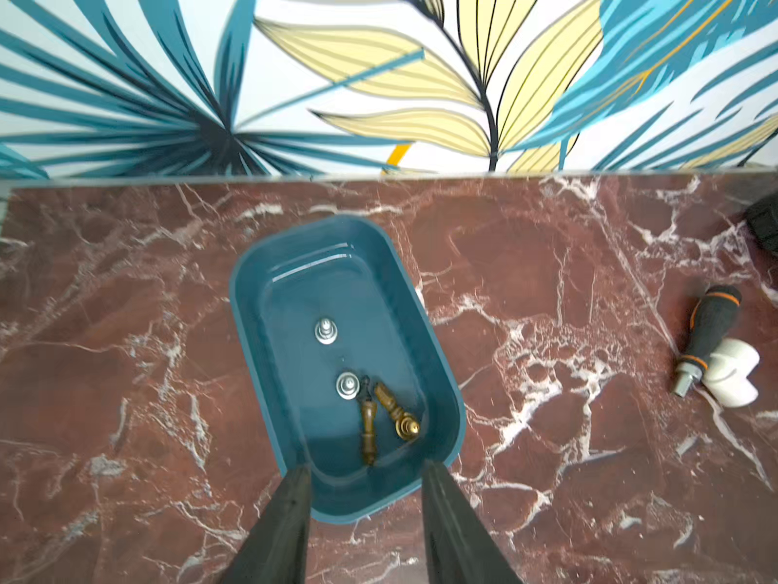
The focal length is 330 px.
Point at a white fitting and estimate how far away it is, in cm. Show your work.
Position in the image: (734, 358)
Edges: (723, 405), (746, 343)
Span in the image = √((746 - 723)² + (405 - 343)²) = 66 px
Real span ≈ 7.2 cm
Distance = focal length · real span / span in the image = 330 · 7.2 / 66 = 36.0 cm
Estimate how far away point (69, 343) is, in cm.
33.3
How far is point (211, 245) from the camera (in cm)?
38.3
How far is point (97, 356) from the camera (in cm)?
33.3
